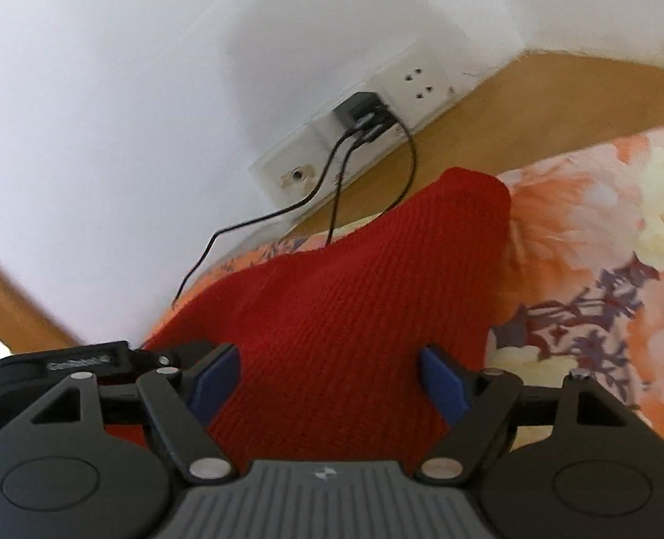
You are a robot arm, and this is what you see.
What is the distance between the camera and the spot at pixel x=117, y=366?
17.8cm
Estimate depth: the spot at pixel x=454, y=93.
45.9cm
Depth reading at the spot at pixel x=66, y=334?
46.2cm
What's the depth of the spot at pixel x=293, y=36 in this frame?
38.4cm
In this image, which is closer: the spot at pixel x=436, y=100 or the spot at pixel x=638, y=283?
the spot at pixel x=638, y=283
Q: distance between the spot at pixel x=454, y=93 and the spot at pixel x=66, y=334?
62.7cm
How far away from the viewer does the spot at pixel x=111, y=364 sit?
17.7cm
